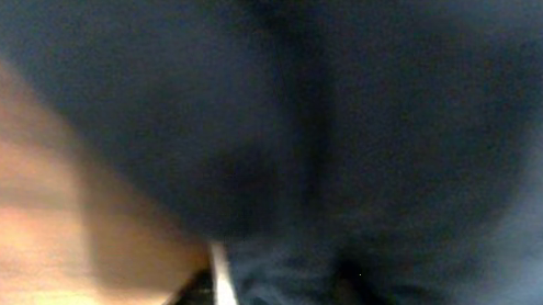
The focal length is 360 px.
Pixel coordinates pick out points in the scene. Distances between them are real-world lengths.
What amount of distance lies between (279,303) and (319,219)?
1.15 inches

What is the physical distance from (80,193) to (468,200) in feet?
0.351

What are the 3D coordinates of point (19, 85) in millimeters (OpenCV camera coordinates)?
(-58, -15, 82)

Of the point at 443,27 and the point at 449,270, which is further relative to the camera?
the point at 449,270

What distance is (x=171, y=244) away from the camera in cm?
9.6

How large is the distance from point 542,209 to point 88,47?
0.135 m

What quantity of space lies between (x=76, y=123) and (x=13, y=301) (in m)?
0.051

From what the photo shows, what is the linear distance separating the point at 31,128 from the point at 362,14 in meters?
0.082

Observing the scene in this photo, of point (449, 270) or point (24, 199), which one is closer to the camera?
point (24, 199)

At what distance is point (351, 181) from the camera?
96 millimetres

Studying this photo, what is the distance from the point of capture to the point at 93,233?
92mm

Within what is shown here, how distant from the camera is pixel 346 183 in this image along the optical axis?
9.7cm

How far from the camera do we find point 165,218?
9.4 centimetres

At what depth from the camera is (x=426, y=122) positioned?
9.5cm

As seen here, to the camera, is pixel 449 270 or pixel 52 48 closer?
pixel 52 48

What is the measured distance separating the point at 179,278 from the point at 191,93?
5.0 cm

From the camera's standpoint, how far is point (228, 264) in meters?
0.100

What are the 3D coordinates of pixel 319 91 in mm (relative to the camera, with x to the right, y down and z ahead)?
(12, -15, 90)

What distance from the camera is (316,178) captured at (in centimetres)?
9.6

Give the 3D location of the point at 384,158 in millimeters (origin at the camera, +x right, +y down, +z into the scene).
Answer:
(30, 2, 95)

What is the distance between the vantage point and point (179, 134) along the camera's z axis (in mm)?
90
